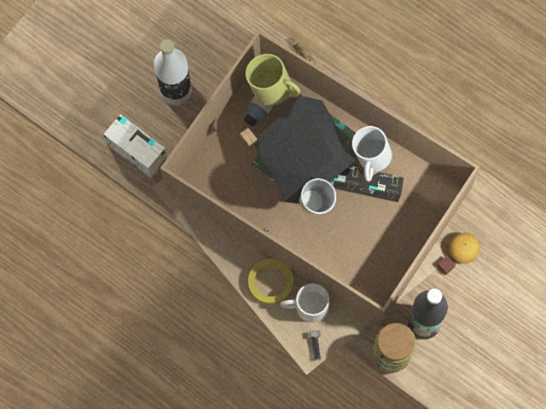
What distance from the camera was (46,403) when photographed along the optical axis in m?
4.790

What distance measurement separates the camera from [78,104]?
159.41 inches

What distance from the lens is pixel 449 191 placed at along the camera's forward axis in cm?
397.7

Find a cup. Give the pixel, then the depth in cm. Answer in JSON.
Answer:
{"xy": [317, 197], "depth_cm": 384.8}

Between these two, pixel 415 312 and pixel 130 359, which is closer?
pixel 415 312

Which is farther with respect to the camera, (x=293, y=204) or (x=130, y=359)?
(x=130, y=359)

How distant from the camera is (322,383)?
15.738 ft

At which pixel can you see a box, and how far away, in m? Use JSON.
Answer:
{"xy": [303, 147], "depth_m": 3.829}

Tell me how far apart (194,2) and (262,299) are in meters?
0.764

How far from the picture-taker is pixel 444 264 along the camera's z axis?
12.808 feet

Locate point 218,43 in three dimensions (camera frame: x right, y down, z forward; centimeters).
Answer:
(-13.1, -38.8, 408.6)

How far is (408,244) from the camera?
394.4 cm

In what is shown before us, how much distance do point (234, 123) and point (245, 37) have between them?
22.4 centimetres

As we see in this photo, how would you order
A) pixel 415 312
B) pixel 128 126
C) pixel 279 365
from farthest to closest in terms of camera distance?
pixel 279 365 → pixel 128 126 → pixel 415 312

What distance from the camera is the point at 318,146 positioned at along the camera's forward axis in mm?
3801

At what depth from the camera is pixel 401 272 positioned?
3927 mm

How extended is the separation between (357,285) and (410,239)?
168 millimetres

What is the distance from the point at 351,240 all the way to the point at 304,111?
0.337m

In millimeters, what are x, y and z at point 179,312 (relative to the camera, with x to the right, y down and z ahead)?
(-268, 310, 4856)
